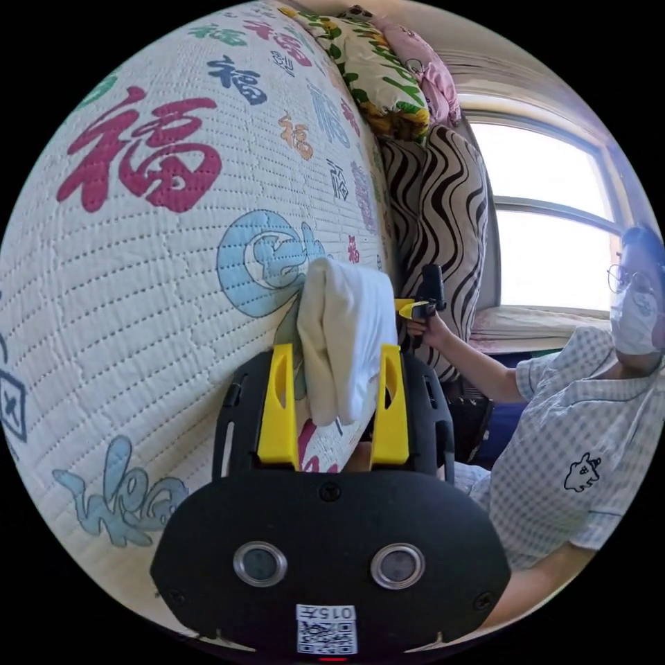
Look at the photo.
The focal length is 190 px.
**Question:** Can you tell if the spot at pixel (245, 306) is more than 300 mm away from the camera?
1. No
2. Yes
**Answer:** 1. No

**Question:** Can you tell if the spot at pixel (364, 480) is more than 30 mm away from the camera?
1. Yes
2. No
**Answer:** 1. Yes

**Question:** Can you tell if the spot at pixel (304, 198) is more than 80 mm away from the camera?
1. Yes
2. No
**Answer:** 1. Yes

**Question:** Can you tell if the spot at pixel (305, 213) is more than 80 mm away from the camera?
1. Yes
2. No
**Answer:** 1. Yes

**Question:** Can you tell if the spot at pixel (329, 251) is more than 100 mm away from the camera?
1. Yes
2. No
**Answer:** 1. Yes

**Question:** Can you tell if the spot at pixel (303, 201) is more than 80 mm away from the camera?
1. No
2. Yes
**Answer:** 2. Yes

